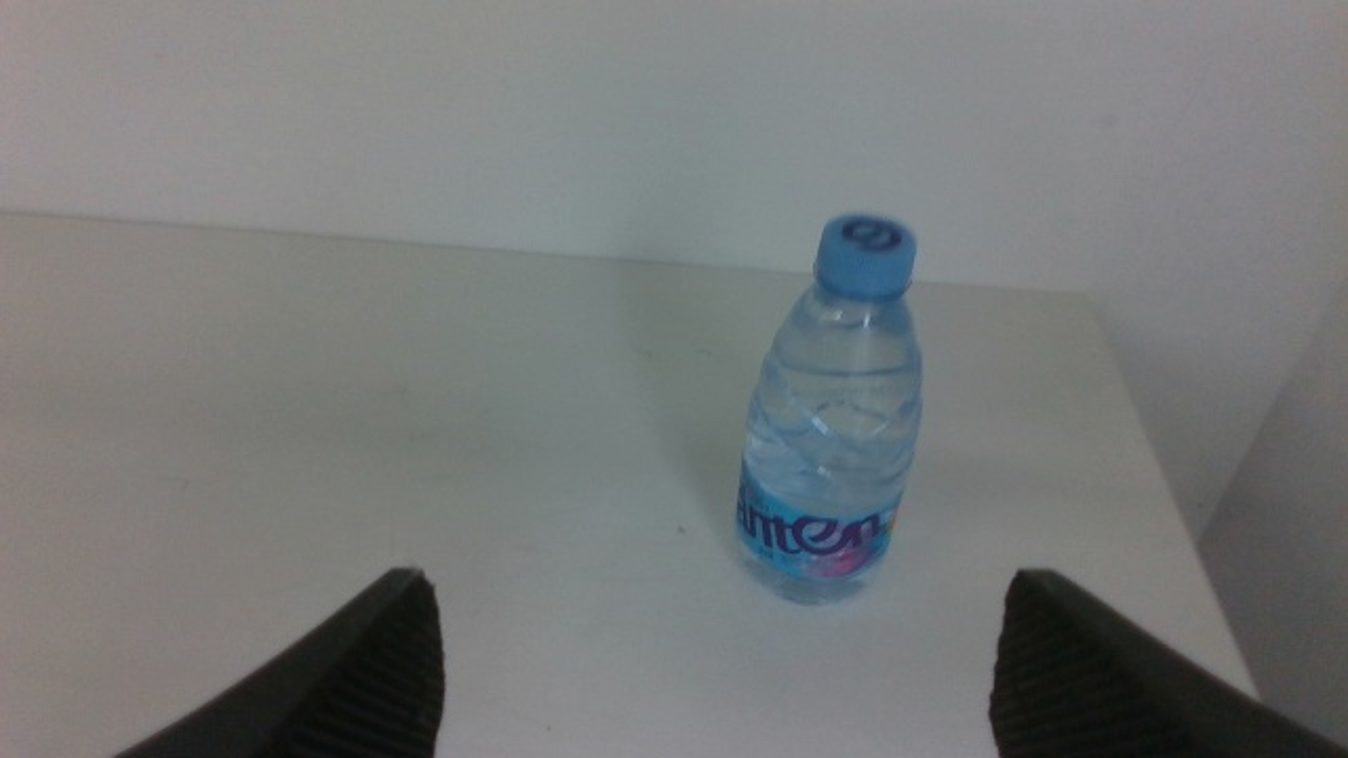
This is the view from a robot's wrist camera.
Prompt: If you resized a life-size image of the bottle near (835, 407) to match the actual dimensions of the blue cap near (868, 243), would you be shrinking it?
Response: Yes.

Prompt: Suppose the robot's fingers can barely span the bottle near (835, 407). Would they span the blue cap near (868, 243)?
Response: Yes.

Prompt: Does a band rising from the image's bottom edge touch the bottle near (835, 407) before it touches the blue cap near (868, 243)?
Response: Yes.

